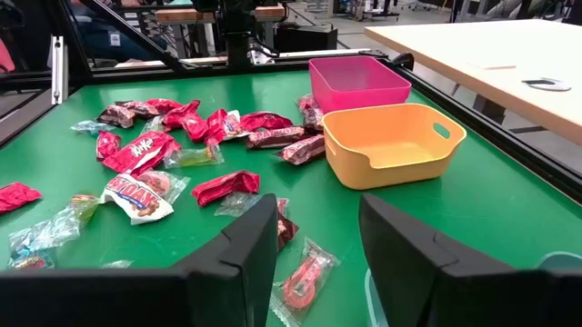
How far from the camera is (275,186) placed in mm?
351

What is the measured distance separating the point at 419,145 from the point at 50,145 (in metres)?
0.55

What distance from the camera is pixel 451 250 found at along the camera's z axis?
6.4 cm

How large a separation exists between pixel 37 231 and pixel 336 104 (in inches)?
15.06

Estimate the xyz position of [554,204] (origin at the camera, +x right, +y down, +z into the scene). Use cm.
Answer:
(28.7, 4.6, 31.5)

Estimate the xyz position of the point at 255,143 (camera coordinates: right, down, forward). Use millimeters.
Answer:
(-47, -26, 408)

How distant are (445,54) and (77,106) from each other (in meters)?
0.85

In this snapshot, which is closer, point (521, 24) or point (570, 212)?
point (570, 212)

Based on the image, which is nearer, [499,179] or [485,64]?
[499,179]

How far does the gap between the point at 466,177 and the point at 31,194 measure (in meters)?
0.51

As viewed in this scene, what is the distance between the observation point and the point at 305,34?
137.9cm

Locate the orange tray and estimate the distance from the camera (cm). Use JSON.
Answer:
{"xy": [392, 144], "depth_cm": 41.5}

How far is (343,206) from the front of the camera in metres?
0.32

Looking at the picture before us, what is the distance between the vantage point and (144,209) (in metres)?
0.30

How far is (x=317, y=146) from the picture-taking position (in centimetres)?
39.4

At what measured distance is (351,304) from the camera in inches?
8.99

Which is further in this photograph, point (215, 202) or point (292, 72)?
point (292, 72)

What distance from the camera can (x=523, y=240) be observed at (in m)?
0.28
